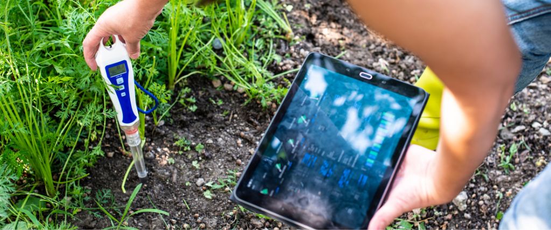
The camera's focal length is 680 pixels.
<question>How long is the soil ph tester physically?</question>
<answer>0.179 m.</answer>
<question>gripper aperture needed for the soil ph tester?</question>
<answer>0.047 m.</answer>
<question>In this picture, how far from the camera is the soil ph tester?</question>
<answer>0.841 m.</answer>
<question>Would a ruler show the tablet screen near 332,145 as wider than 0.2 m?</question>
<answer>Nope.</answer>
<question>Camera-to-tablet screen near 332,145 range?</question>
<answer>0.869 m.</answer>
